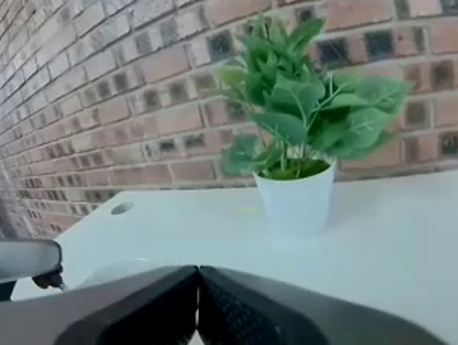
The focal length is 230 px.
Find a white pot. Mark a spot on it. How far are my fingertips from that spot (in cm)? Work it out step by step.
Where the fingertips would meet: pixel (185, 263), depth ~ 10.7 cm
White pot: pixel (298, 207), depth ~ 26.2 cm
Forward = object depth - fingertip depth = 26.2 - 10.7 = 15.5 cm
Right of the fingertips ~ 12.6 cm
Down from the fingertips ~ 1.1 cm
Distance = sqrt(forward**2 + right**2 + down**2) = sqrt(15.5**2 + 12.6**2 + 1.1**2) = 20.0 cm
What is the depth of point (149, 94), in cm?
49.3
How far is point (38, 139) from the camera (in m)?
0.77
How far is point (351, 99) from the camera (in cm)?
20.4
